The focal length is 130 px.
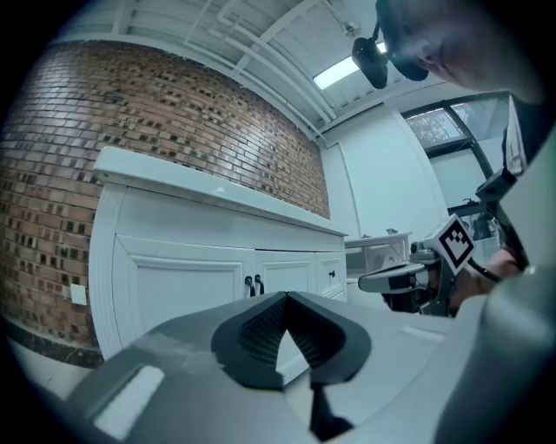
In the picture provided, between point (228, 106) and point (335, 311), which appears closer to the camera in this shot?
point (335, 311)

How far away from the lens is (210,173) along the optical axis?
0.769 m

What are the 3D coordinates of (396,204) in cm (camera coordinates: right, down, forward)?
(127.1, -21.2, 115.2)

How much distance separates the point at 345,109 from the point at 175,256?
8.867 feet

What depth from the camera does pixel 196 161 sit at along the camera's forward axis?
0.712 meters

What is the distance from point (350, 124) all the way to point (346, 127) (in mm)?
92

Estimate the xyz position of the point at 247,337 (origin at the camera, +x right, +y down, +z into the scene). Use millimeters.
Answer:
(-18, 62, 56)

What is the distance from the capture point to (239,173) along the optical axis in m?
0.917

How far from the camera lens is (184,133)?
2.174ft

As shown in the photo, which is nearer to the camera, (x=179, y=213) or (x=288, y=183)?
(x=179, y=213)

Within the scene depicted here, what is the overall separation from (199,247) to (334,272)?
61.5 cm

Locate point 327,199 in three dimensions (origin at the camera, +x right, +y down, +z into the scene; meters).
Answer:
(0.671, -0.341, 1.809)

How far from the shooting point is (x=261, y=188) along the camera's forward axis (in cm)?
104.3

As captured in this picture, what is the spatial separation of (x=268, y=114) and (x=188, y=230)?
1702 millimetres

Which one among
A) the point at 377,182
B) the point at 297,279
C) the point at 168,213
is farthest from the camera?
the point at 377,182

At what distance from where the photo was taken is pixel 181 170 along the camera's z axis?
21.6 centimetres

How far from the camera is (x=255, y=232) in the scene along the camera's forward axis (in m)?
0.360

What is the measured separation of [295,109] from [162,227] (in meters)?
2.134

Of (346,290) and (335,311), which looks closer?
(335,311)

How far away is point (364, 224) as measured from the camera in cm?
139.3

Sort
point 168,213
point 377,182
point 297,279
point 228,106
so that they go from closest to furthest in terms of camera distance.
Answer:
1. point 168,213
2. point 297,279
3. point 228,106
4. point 377,182

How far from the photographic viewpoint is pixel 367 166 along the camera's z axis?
144.5 centimetres

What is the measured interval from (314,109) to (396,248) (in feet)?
7.552
